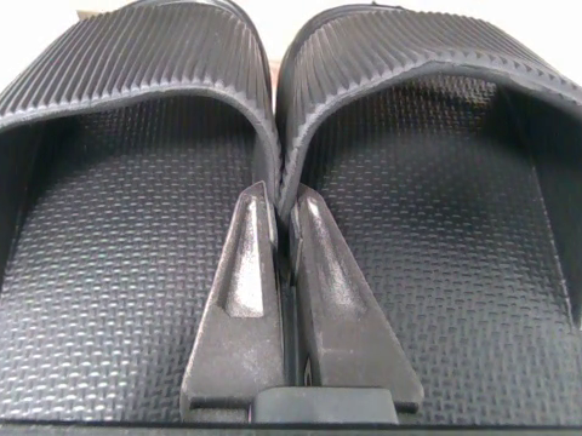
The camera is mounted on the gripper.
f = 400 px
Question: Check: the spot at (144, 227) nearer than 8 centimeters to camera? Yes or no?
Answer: No.

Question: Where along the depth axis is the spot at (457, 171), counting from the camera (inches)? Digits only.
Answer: 6.4

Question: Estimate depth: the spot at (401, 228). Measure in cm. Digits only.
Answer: 15.0

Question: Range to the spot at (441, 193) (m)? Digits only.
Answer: 0.158

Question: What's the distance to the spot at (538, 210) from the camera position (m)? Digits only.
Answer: 0.159

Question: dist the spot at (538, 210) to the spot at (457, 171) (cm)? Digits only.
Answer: 3.2

